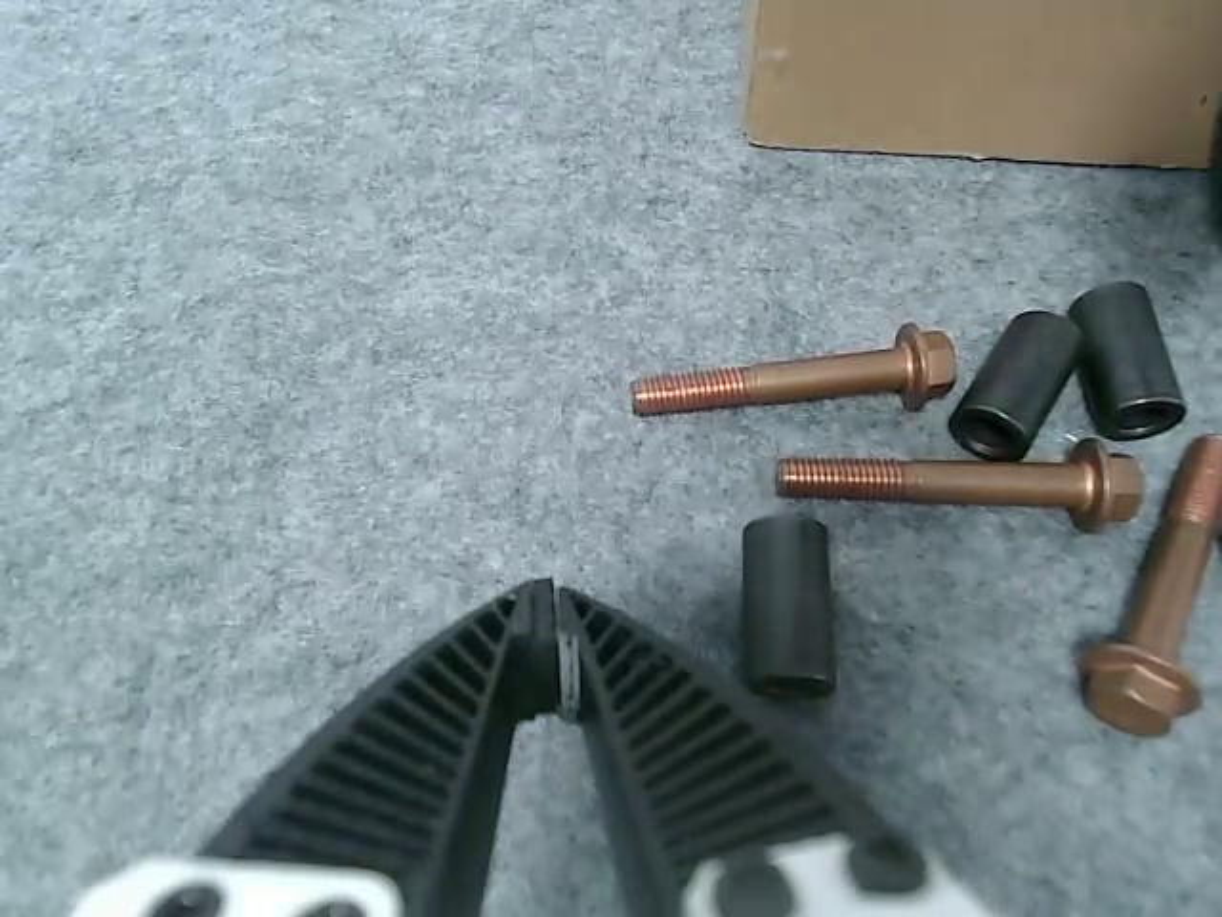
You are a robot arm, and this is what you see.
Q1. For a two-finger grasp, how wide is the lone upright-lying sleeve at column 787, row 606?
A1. about 1.5 centimeters

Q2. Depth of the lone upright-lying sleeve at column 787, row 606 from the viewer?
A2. about 14.1 centimeters

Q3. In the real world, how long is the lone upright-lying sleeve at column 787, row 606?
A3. about 2.9 centimeters

